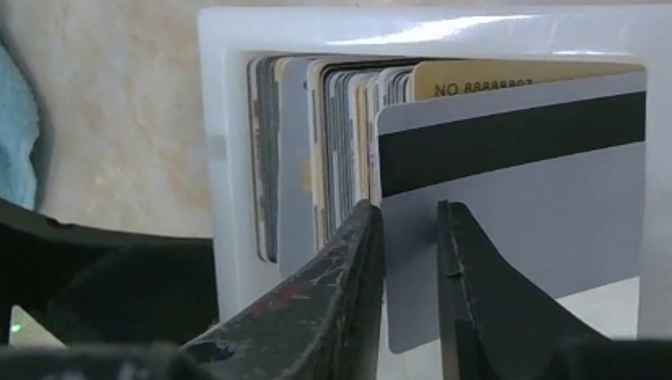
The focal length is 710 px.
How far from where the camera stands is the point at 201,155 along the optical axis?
306mm

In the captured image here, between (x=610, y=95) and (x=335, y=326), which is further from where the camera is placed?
(x=610, y=95)

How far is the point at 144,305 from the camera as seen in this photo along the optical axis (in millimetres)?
261

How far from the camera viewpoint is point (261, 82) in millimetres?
177

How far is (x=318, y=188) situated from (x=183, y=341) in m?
0.123

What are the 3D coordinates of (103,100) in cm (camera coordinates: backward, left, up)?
(-33.7, 10.5, 4.2)

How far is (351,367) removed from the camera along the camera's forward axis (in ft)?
0.276

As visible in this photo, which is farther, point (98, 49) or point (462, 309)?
point (98, 49)

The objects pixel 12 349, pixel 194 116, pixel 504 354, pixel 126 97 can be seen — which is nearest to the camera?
pixel 12 349

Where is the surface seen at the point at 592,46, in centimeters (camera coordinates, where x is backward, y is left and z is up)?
(-12.5, -4.8, 2.7)

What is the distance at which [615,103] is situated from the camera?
0.469 feet

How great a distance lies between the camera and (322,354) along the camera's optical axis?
0.075m

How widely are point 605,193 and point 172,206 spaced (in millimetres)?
220

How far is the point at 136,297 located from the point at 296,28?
0.135 metres

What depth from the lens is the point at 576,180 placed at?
0.146 meters

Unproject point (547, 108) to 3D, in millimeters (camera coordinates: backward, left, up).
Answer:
(-142, -44, 17)

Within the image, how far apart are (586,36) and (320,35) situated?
0.196 feet

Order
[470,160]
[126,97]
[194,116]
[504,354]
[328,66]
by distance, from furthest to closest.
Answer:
[126,97], [194,116], [328,66], [470,160], [504,354]

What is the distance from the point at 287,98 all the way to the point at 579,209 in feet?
0.243

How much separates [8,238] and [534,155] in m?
0.173

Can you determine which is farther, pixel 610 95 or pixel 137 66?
pixel 137 66

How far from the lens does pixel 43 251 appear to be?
0.243 meters

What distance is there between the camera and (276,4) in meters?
0.261
